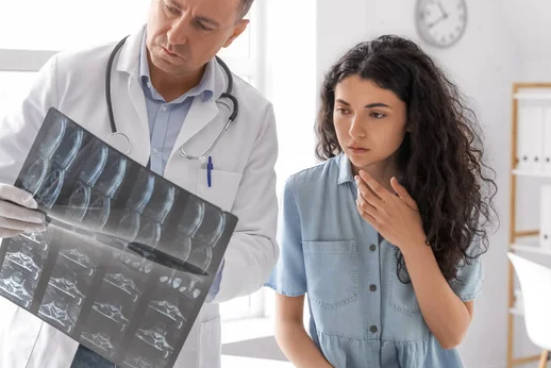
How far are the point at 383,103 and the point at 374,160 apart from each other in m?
0.11

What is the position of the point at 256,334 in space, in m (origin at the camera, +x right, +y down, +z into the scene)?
(-0.07, 0.57, 2.99)

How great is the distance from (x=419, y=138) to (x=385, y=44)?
197 mm

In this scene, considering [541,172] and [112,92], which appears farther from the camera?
[541,172]

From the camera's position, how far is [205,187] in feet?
4.44

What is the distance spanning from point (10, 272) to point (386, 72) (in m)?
0.76

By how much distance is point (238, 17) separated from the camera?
1.34 m

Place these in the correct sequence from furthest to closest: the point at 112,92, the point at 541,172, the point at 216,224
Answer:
the point at 541,172 > the point at 112,92 > the point at 216,224

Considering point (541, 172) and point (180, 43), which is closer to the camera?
point (180, 43)

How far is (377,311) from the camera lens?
155cm

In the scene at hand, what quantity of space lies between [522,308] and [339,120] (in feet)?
8.54

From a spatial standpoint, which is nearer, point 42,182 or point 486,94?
point 42,182

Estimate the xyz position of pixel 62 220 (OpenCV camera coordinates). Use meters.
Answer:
(-0.32, 0.05, 1.18)

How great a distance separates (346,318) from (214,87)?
0.52 m

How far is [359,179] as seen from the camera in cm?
153

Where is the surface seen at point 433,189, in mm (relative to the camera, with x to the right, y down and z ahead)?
(306, 11, 1529)

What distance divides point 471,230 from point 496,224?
2.46m

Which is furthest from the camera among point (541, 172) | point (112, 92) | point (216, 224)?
point (541, 172)

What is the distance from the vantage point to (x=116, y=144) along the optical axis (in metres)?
1.31

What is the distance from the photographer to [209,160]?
1.35 m

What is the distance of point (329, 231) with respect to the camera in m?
1.59

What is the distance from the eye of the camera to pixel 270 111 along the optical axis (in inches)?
57.4

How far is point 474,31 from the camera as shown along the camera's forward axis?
3.89m
